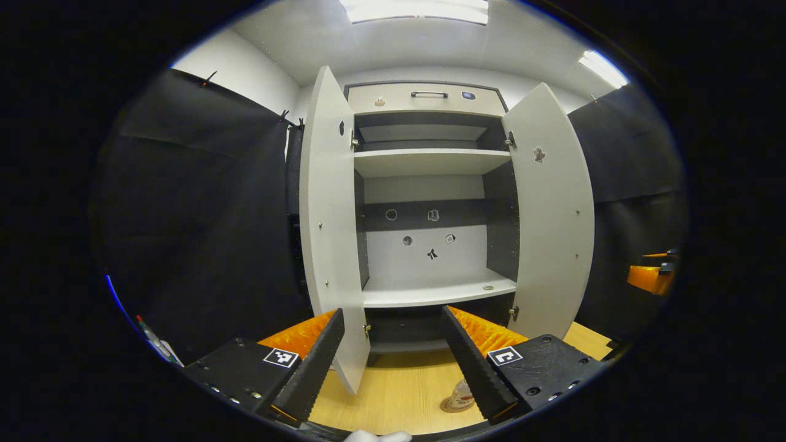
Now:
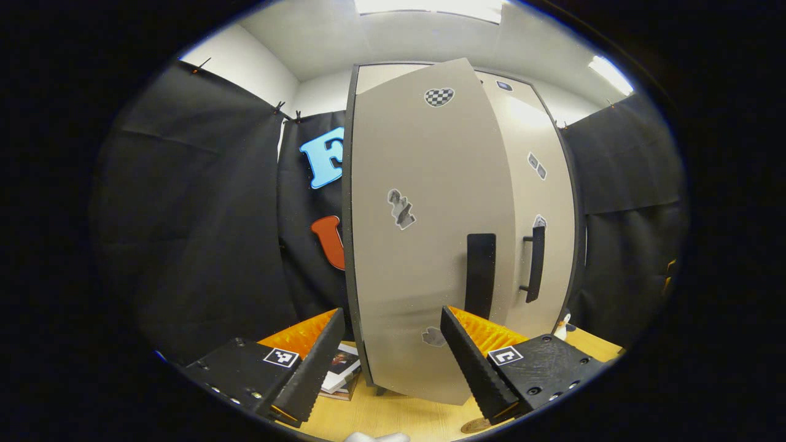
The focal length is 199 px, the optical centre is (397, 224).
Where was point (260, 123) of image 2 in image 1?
[267, 130]
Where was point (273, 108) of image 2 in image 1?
[278, 116]
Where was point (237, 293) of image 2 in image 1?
[251, 278]
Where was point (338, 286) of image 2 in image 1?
hidden
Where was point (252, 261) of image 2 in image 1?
[265, 251]
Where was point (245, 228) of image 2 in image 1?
[259, 222]
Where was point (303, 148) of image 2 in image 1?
hidden
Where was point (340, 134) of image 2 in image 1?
hidden
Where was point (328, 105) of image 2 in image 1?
hidden
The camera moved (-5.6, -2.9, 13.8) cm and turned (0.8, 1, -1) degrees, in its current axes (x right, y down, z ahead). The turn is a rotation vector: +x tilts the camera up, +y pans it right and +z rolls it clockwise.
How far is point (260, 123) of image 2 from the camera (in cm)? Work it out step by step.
In image 1: (267, 130)
Lens distortion: too large to triangulate
Estimated depth ~ 64.4 cm
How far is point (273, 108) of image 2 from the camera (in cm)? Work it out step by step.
In image 1: (278, 116)
Lens distortion: too large to triangulate
Estimated depth ~ 70.6 cm
